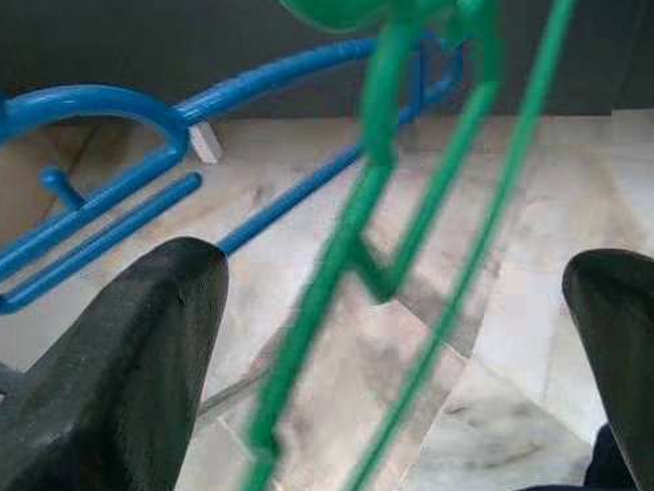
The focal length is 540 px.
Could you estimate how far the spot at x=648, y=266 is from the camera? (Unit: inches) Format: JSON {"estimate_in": 3.2}
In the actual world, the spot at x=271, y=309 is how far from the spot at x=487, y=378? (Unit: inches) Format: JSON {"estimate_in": 15.1}
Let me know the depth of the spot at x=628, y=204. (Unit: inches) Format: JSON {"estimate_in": 36.2}
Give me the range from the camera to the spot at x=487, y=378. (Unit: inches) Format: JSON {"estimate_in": 32.1}
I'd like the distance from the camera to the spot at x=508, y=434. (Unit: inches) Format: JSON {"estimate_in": 30.2}
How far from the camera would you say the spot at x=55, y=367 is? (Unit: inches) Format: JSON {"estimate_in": 2.5}
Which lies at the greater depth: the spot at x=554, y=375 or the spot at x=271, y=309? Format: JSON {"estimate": "spot at x=271, y=309"}
